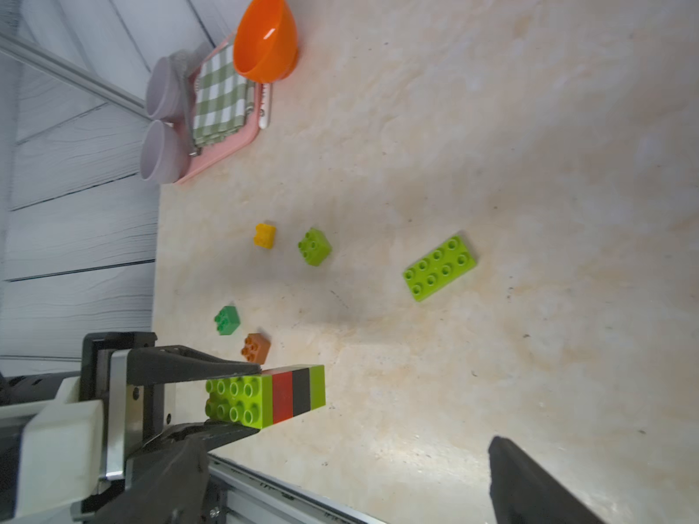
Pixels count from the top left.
Question: Which has more distance from the camera: the point at column 406, row 75 or the point at column 26, row 270?
A) the point at column 406, row 75
B) the point at column 26, row 270
Answer: B

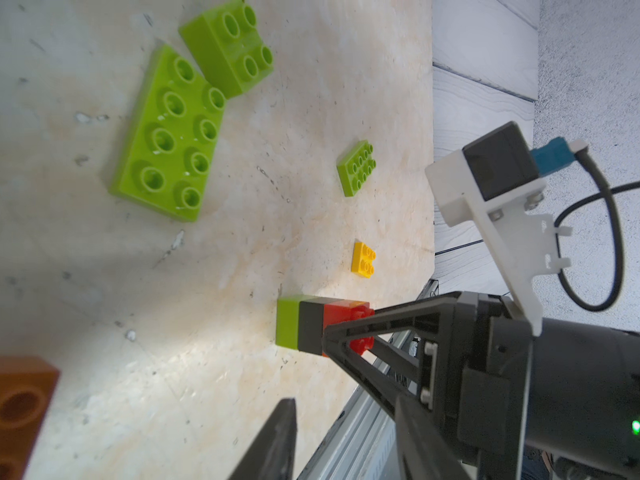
Question: Which has more distance from the camera: the point at column 627, row 69 or the point at column 596, row 433?
A) the point at column 627, row 69
B) the point at column 596, row 433
Answer: A

